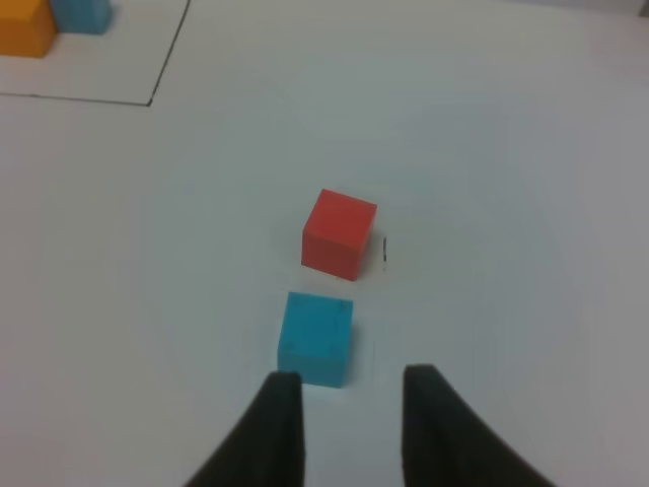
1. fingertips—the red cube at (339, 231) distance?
0.284 metres
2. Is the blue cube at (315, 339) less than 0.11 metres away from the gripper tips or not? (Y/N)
N
